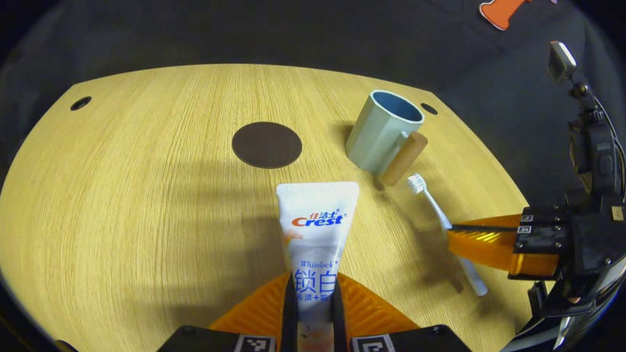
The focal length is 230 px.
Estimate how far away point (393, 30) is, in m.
0.373
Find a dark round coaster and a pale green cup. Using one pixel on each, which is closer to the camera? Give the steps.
Dark round coaster: at (267, 145), depth ≈ 26.6 cm
Pale green cup: at (389, 120), depth ≈ 22.0 cm
Depths: 22.0 < 26.6
Closer: pale green cup
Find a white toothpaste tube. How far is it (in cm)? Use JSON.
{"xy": [317, 205], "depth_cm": 11.8}
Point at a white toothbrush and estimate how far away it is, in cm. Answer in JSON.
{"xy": [414, 182], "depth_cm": 20.6}
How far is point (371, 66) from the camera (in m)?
0.467
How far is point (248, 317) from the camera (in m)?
0.088
